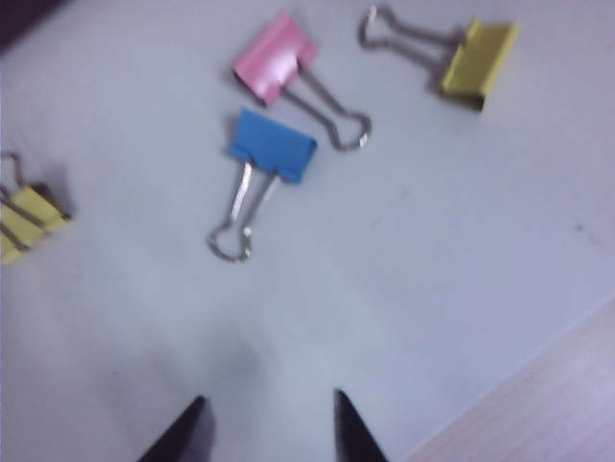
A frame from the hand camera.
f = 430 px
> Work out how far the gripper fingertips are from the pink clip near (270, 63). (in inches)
Something like 4.2 in.
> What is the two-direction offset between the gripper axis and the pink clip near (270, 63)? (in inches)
In gripper coordinates, pointing the fingers straight at the pink clip near (270, 63) calls for a shift of 0.3 in to the left and 2.3 in up.
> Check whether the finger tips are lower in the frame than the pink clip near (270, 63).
Yes.
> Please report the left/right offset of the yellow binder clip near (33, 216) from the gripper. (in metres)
Roughly 0.085 m to the left for the yellow binder clip near (33, 216).
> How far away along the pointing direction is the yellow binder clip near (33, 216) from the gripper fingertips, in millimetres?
64 mm ahead.
